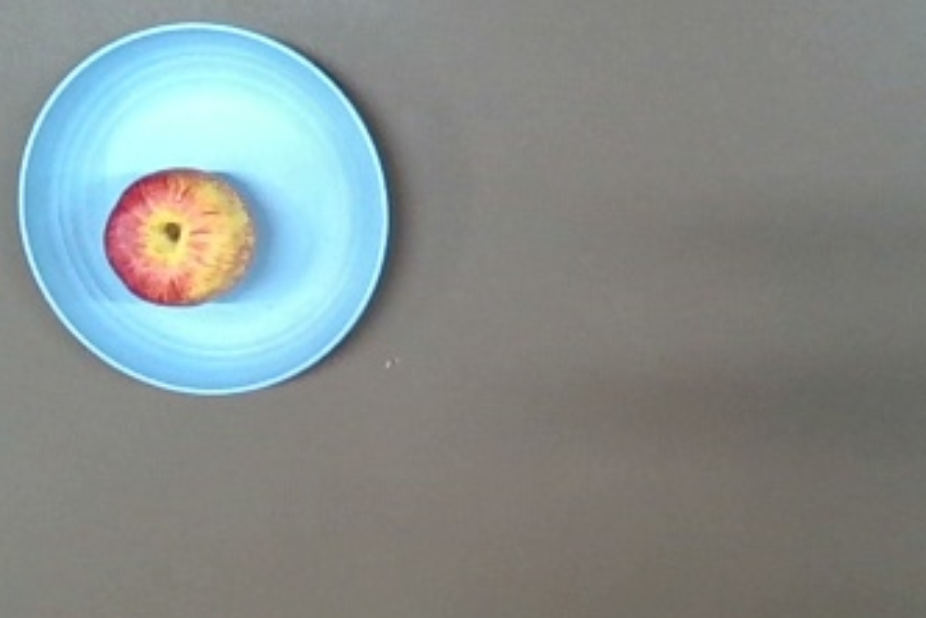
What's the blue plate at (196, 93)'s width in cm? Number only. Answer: 19.8
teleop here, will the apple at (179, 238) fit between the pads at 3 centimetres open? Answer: No
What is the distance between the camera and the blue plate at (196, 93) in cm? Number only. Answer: 57.9
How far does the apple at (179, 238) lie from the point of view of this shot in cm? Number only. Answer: 53.3
